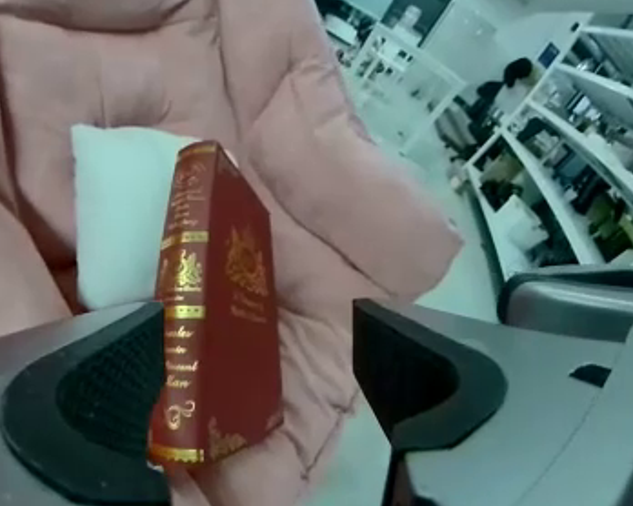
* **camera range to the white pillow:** 22.7 cm
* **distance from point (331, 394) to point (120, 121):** 46.0 cm
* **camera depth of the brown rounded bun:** can't see any brown rounded bun
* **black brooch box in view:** no
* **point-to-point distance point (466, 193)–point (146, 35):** 279.4 cm
